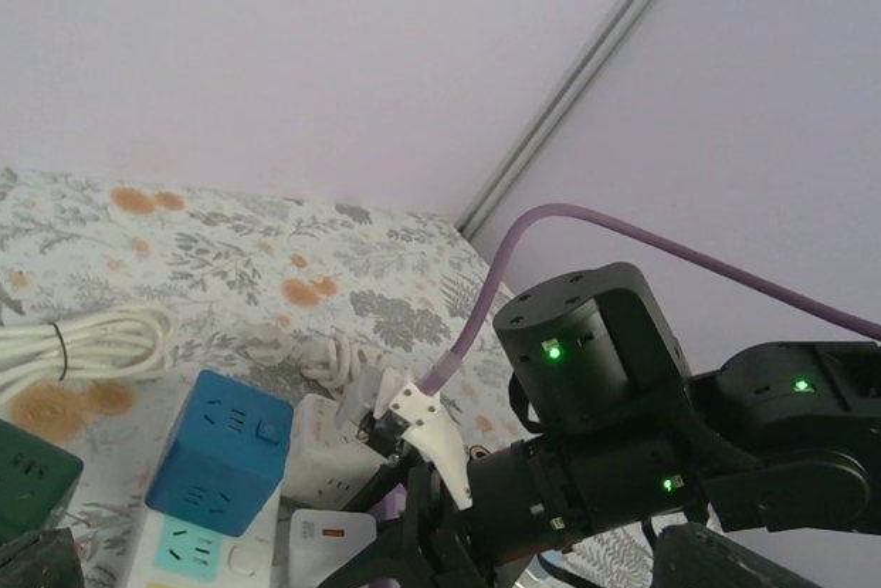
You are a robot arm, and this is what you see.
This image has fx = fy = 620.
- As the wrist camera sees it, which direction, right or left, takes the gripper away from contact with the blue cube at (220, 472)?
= right
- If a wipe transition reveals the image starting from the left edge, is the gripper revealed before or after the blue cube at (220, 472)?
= after
